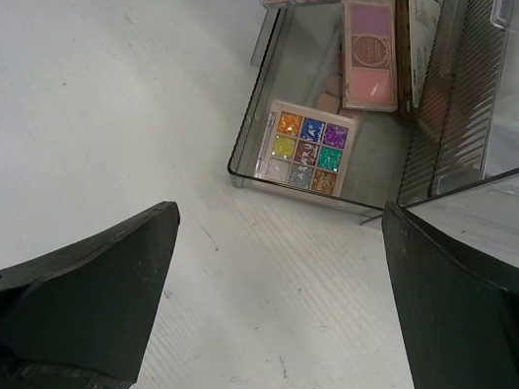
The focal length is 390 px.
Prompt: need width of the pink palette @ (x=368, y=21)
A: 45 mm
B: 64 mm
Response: A

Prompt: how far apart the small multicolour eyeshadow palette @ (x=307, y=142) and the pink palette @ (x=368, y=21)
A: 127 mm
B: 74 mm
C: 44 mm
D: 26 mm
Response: A

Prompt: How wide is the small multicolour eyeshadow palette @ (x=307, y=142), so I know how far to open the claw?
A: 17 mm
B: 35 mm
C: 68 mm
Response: C

